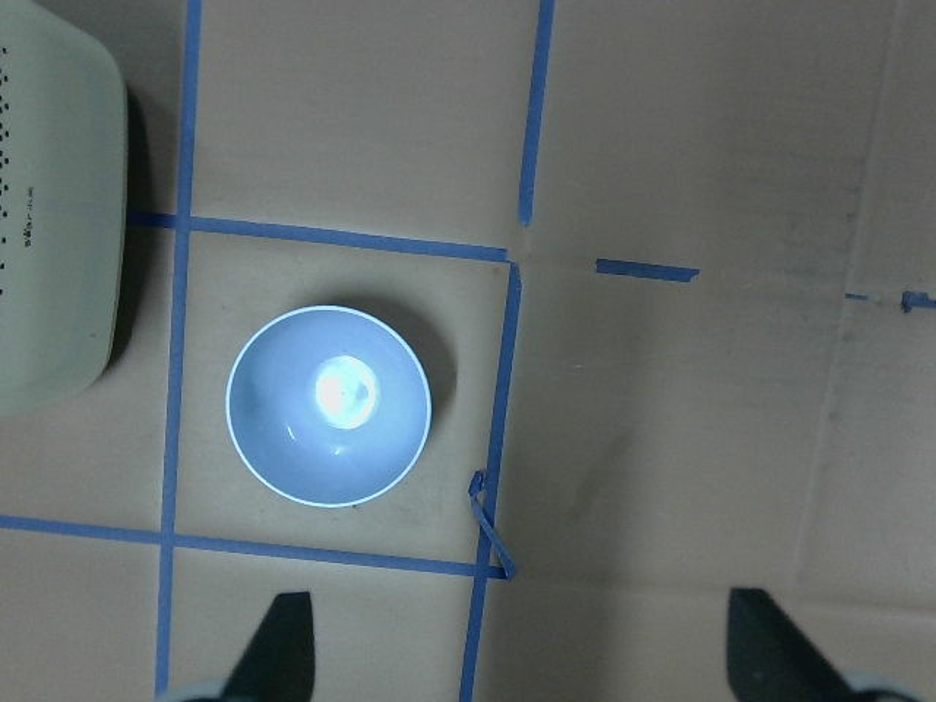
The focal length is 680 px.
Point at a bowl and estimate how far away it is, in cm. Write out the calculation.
Location: (329, 402)
Edge pixels: (227, 406), (430, 406)
Size in pixels = 430 - 227 = 203 px
Actual size ~ 13.5 cm
Distance from the camera = focal length * actual size / size in pixels = 680 * 13.5 / 203 = 45.2 cm
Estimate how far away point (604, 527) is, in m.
0.51
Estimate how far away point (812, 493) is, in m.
0.51
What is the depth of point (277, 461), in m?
0.47
